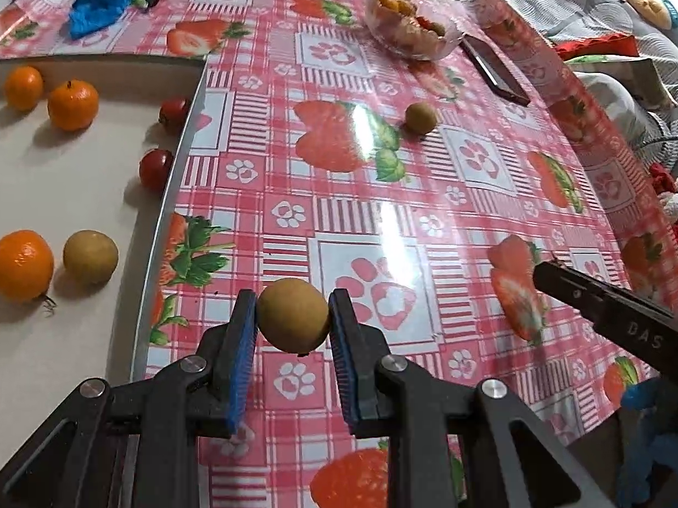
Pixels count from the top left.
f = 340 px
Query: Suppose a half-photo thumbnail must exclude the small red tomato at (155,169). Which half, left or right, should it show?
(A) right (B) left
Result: A
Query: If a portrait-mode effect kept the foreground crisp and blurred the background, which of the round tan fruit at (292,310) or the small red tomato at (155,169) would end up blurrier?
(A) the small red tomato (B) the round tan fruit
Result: A
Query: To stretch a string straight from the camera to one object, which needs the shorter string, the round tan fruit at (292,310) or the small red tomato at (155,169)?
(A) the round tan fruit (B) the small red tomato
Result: A
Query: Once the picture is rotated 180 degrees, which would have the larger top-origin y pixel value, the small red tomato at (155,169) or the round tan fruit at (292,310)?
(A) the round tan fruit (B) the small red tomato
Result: B
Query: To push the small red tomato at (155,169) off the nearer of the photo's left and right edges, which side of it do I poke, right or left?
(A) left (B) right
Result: B
